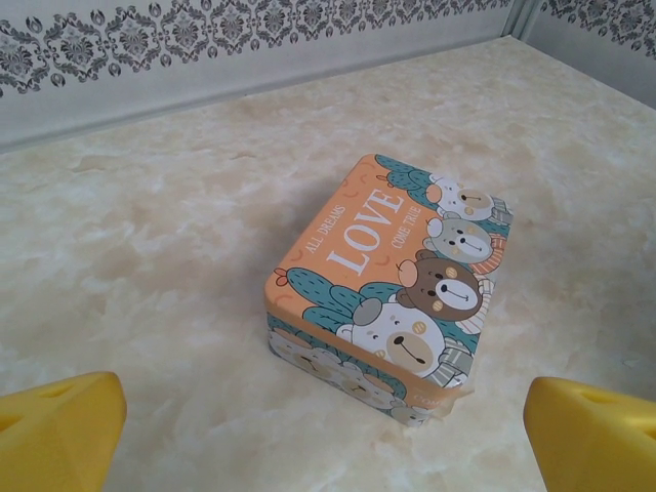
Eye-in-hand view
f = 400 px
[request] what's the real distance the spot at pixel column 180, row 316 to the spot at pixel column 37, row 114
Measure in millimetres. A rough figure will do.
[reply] 324 mm or so.
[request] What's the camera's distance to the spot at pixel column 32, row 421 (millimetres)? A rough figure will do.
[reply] The spot at pixel column 32, row 421 sits about 68 mm away.
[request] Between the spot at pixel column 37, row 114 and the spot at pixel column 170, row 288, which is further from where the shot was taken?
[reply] The spot at pixel column 37, row 114 is deeper.
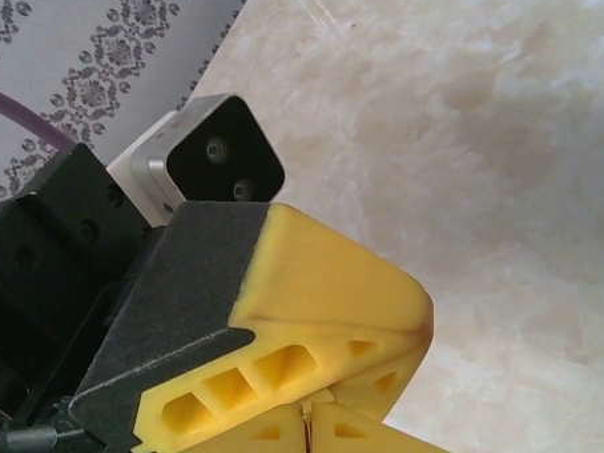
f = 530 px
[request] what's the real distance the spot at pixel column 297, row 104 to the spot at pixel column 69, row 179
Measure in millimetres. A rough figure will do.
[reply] 379 mm or so.
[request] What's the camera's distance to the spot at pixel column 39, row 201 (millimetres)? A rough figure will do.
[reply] The spot at pixel column 39, row 201 sits about 120 mm away.
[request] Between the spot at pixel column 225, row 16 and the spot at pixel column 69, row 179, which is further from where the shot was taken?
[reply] The spot at pixel column 225, row 16 is deeper.
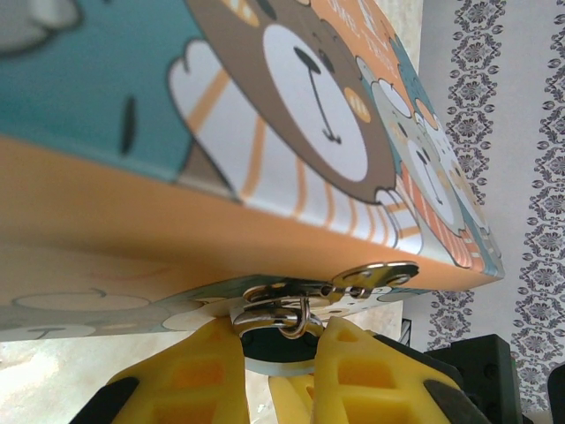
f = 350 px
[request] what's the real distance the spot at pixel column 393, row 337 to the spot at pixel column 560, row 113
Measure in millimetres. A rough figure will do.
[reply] 432 mm or so.
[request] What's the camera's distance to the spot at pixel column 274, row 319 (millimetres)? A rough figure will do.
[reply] The spot at pixel column 274, row 319 sits about 78 mm away.
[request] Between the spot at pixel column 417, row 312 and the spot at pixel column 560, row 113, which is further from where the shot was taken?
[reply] The spot at pixel column 417, row 312 is deeper.
